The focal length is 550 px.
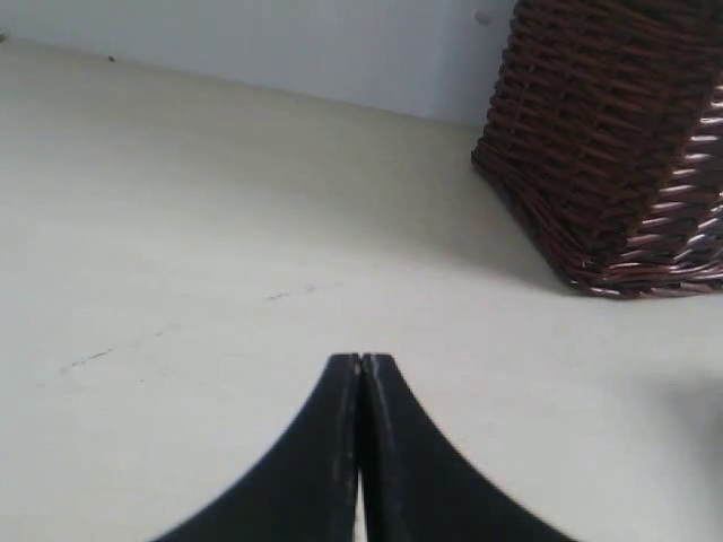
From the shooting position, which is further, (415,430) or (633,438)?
(633,438)

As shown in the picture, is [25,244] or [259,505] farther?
[25,244]

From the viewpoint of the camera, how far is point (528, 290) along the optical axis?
0.436 m

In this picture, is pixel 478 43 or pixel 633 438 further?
pixel 478 43

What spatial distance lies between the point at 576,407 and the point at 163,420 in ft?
0.801

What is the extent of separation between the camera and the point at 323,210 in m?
0.471

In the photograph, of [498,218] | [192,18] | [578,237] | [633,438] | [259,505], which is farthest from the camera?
[192,18]

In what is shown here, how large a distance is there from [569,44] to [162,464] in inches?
15.65

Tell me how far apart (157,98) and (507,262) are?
38.9 centimetres

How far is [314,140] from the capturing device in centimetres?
57.1

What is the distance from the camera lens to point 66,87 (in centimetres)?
56.0

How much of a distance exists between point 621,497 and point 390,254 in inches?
8.71

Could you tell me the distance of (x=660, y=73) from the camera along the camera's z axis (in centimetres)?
35.4

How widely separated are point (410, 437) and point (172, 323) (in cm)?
28.7

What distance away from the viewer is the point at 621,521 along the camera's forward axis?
292 mm

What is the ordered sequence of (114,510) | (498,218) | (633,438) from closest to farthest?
1. (114,510)
2. (633,438)
3. (498,218)

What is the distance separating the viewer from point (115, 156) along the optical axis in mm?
478

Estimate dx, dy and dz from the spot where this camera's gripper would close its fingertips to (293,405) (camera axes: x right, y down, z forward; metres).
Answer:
(-0.038, 0.057, 0.190)

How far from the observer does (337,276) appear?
1.332 feet

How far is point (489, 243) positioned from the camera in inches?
18.89

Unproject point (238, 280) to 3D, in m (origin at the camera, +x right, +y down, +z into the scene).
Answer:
(-0.083, 0.024, 0.383)

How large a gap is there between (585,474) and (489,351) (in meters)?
0.092

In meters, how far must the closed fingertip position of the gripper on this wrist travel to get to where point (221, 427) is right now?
0.198

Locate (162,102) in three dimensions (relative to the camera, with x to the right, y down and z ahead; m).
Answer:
(-0.202, -0.148, 0.574)

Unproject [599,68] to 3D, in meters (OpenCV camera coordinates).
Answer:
(0.171, -0.127, 0.399)

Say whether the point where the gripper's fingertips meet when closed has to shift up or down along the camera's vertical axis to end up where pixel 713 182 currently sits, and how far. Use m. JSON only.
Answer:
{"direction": "up", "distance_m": 0.076}

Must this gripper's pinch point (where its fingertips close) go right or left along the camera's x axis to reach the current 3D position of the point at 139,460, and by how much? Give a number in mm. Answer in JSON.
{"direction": "left", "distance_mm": 107}
